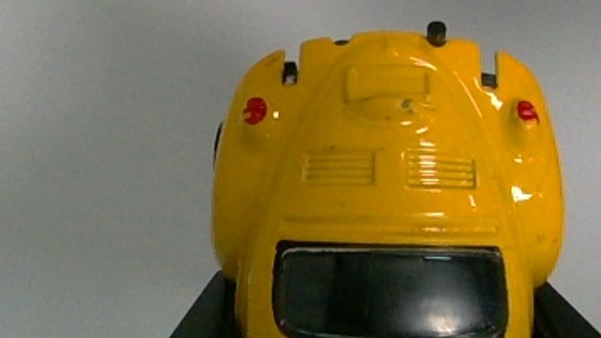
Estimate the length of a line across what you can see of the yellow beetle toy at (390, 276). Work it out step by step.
Real size ≈ 4.0 cm
Endpoints: (227, 276), (547, 276)
Size in the image = 547 − 227 = 320 px
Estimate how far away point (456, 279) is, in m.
0.075
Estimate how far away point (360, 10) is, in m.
0.271
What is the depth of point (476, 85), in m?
0.084
